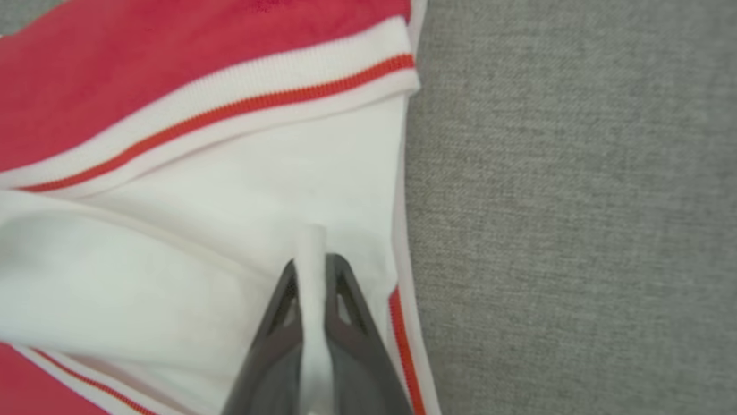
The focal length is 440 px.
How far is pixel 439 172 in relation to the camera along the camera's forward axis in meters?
0.128

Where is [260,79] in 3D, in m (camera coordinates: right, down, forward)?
(-0.028, -0.034, 0.115)

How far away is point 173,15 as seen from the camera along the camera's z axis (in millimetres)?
118

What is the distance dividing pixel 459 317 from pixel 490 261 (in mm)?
18

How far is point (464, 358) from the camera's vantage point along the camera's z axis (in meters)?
0.129

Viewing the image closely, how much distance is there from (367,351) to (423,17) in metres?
0.095

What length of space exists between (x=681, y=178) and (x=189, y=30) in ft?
0.443

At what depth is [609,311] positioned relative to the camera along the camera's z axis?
12.5 cm

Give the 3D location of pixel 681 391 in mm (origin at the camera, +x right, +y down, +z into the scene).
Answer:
(82, 48, 124)

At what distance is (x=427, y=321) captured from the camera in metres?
0.129

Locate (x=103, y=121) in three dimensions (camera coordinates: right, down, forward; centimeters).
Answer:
(-7.8, -2.6, 12.1)

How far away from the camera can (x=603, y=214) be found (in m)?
0.125

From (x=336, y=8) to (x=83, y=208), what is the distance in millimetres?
90

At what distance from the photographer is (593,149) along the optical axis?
0.411ft

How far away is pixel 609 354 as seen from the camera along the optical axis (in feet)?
0.410

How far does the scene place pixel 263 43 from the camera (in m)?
0.116

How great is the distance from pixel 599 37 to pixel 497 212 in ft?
0.170

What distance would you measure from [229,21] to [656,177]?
11.9cm
